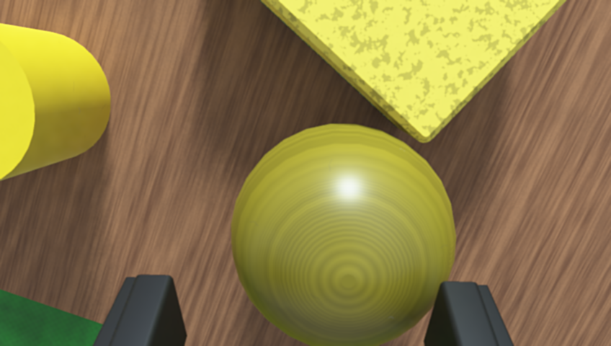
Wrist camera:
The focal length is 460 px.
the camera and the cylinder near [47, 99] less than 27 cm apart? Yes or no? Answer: yes
